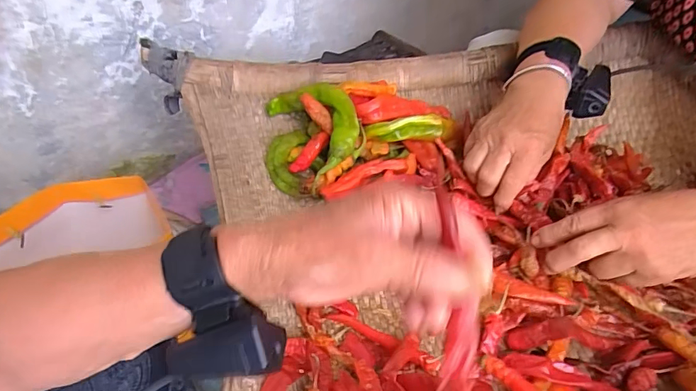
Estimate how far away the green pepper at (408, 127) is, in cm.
48.9
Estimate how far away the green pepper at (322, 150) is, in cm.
49.4
